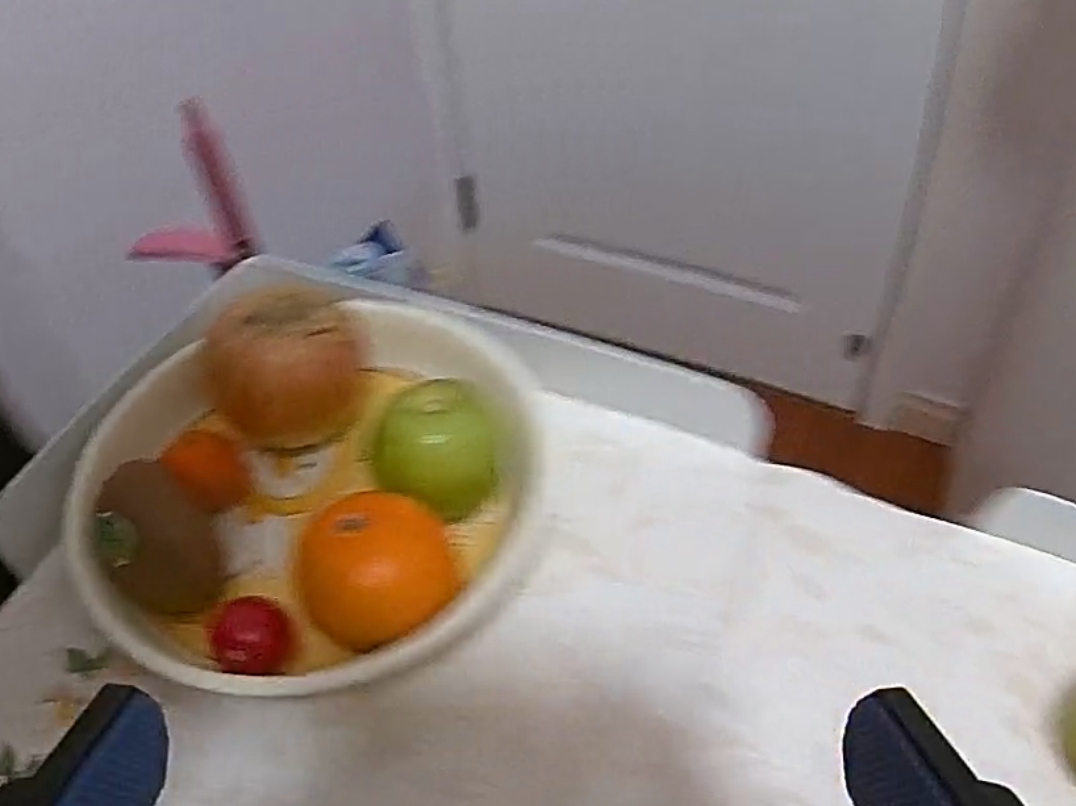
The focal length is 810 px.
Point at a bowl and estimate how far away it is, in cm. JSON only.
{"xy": [433, 345], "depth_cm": 35.9}
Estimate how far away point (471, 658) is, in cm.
28.4
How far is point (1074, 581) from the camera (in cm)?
27.2
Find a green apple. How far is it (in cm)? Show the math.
Location: (433, 445)
Endpoints: (384, 414), (498, 472)
Apparent span = sqrt((498 - 384)^2 + (472 - 414)^2) = 128 px
Physical span: about 4.7 cm
Depth = focal length * physical span / apparent span = 810 * 4.7 / 128 = 29.7 cm
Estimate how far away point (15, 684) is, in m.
0.278
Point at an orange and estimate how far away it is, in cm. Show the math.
Location: (375, 558)
Endpoints: (298, 592), (447, 543)
Apparent span = sqrt((447 - 298)^2 + (592 - 543)^2) = 157 px
Physical span: about 5.2 cm
Depth = focal length * physical span / apparent span = 810 * 5.2 / 157 = 26.8 cm
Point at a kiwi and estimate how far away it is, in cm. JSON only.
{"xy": [155, 541], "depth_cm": 27.3}
